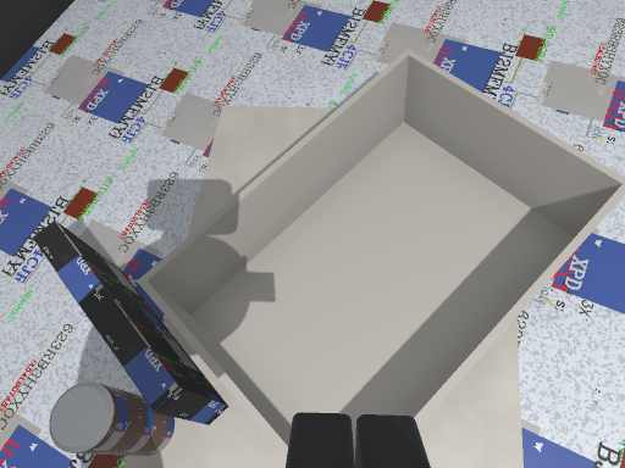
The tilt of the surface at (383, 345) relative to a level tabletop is 0°.
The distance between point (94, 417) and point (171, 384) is 6.4 centimeters.
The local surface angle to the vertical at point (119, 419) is 0°.
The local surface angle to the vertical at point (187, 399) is 0°.
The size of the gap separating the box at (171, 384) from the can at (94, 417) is 2.0 centimeters.
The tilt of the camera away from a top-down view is 27°.
